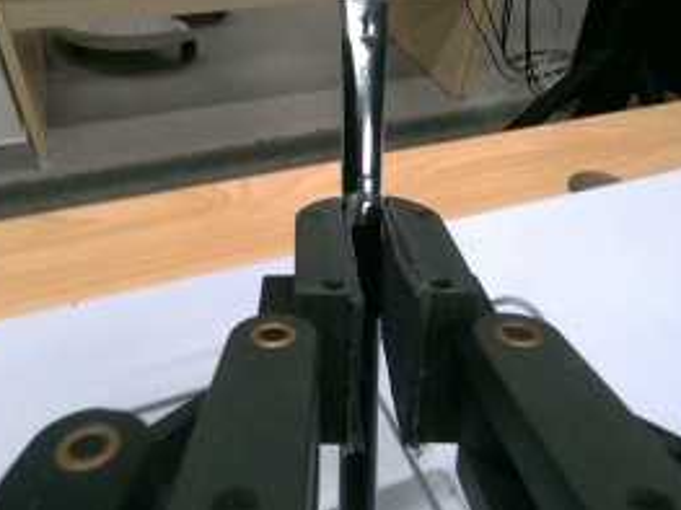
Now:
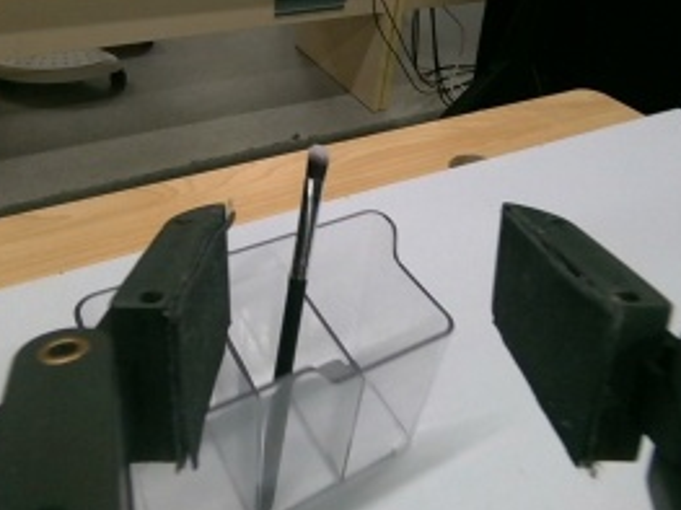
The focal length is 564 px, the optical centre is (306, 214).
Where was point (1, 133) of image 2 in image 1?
[70, 99]
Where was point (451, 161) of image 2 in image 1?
[572, 180]
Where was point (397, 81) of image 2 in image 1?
[482, 65]
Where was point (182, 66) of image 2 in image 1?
[255, 38]
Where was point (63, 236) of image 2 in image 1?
[88, 247]
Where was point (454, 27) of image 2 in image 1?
[551, 7]
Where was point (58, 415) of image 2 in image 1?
on the gripper
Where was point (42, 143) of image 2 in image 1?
[109, 112]
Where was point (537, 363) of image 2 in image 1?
on the gripper
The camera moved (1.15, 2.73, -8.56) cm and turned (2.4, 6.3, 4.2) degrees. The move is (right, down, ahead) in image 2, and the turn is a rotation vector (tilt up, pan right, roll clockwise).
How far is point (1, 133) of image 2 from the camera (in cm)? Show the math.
Match in image 1: (70, 99)
Lens distortion: small
With the camera's turn undone = (70, 99) rotated by (-2.4, -6.3, -4.2) degrees = (-12, 138)
Disparity in x = -12 - 1 = -13 px
Pixels from centre = -12 - 306 = -318 px
Depth = (focal length * move right - pixels from centre * move ahead) / disparity = (564 * 1.15 - (-318) * (-8.56)) / (-13) = (648.6 - 2722.08) / (-13) = -2073.48 / (-13) = 159.5 cm
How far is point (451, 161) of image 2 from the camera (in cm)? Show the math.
Match in image 1: (572, 180)
Lens distortion: small
With the camera's turn undone = (572, 180) rotated by (-2.4, -6.3, -4.2) degrees = (497, 188)
Disparity in x = 497 - 451 = 46 px
Pixels from centre = 497 - 306 = 191 px
Depth = (focal length * move right - pixels from centre * move ahead) / disparity = (564 * 1.15 - 191 * (-8.56)) / 46 = (648.6 - (-1634.96)) / 46 = 2283.56 / 46 = 49.6 cm
